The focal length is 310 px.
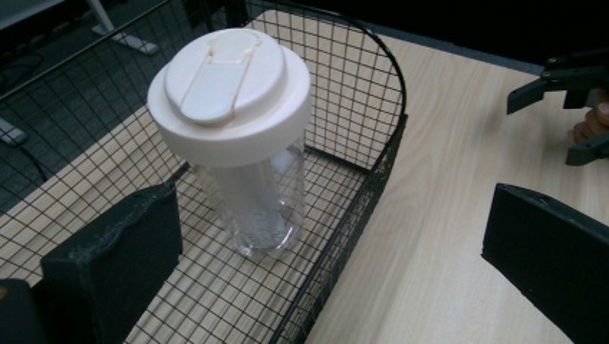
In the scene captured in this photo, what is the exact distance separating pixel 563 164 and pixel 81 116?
5.627 ft

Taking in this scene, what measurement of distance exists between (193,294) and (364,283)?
15.2 centimetres

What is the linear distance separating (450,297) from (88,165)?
41.5 centimetres

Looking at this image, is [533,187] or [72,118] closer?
[533,187]

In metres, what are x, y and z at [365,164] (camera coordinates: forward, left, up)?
(0.354, -0.069, 0.009)

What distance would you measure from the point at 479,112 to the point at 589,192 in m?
0.143

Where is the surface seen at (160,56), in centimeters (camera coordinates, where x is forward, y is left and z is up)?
(168.1, 78.4, 62.9)

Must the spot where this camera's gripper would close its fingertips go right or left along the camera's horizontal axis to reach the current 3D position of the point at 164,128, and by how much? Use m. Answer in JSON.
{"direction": "left", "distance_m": 0.075}

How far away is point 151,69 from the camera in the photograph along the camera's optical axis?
1624 mm

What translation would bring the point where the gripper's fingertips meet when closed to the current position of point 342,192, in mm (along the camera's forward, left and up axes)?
(218, -31, -14)

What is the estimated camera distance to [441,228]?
30.4 centimetres

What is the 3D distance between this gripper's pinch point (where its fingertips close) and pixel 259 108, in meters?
0.055

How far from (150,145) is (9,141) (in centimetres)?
138.3

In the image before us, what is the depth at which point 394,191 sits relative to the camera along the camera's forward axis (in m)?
0.332

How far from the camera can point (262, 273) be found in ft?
0.933

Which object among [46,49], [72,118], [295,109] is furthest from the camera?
[46,49]

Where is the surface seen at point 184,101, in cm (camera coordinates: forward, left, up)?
(13.8, 5.3, 3.2)

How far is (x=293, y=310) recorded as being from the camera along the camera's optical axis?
16.9cm

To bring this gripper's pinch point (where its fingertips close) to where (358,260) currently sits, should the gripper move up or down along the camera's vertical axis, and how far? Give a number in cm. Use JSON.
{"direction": "down", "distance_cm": 7.4}

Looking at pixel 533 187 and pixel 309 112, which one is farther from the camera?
pixel 533 187

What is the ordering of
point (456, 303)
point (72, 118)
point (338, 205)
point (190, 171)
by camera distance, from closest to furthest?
point (456, 303), point (338, 205), point (190, 171), point (72, 118)

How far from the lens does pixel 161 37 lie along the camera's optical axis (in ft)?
5.810

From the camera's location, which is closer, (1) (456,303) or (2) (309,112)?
(2) (309,112)

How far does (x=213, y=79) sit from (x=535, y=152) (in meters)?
0.369

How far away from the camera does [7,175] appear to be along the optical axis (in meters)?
1.205

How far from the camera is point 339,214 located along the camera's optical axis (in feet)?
1.039

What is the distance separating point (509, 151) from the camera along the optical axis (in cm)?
35.5
